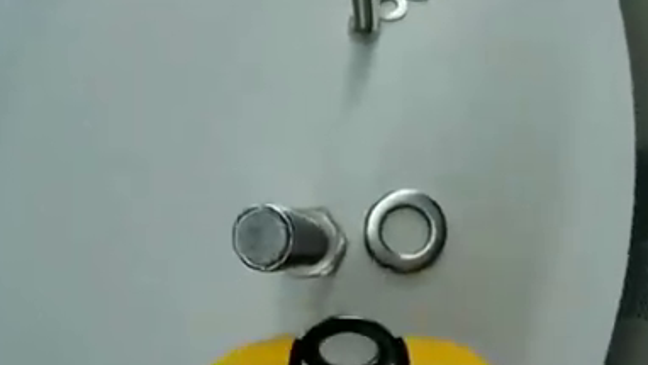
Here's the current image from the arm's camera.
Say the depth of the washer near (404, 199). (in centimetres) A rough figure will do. Close to 16 cm.
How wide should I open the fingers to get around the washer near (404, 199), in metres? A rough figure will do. My estimate is 0.04 m.
